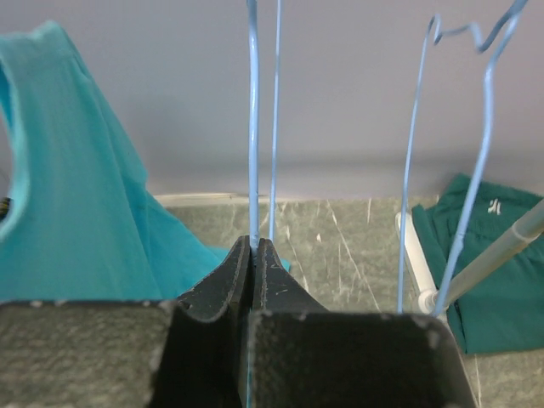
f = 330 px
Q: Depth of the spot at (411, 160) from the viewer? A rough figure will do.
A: 25 inches
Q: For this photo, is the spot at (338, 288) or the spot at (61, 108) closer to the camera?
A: The spot at (61, 108)
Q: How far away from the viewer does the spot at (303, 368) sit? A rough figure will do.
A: 1 inch
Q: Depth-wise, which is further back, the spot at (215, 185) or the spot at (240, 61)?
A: The spot at (215, 185)
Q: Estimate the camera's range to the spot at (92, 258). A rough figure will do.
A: 13 inches
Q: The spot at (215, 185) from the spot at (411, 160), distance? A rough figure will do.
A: 15 inches
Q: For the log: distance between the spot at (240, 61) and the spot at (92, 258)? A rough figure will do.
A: 13 inches
